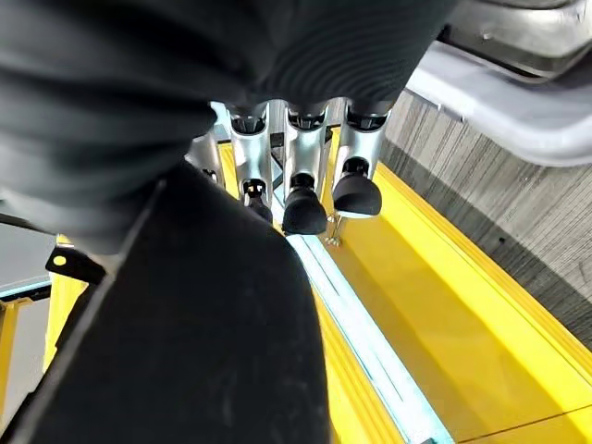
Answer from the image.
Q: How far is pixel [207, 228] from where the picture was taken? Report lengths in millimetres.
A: 62 millimetres
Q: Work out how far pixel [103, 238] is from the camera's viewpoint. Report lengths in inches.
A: 2.4 inches
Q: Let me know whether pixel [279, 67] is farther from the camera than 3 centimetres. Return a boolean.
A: true
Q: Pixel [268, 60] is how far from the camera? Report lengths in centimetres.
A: 6.3 centimetres
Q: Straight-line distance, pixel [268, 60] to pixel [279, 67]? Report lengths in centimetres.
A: 1.0 centimetres
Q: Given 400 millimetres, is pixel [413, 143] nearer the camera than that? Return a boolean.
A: false
